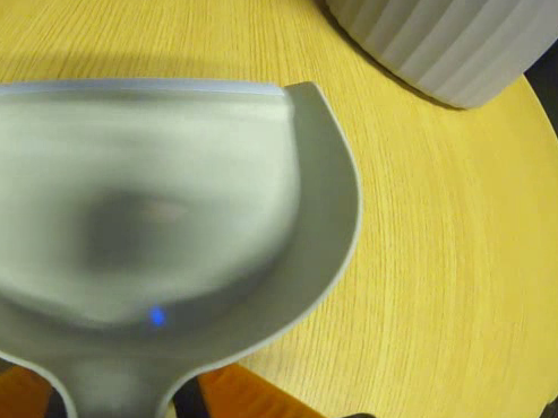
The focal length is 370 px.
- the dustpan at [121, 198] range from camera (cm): 14.5
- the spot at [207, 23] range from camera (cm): 21.9
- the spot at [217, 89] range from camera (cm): 16.3
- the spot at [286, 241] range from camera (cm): 16.3
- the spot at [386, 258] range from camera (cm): 18.8
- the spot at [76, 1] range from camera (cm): 19.2
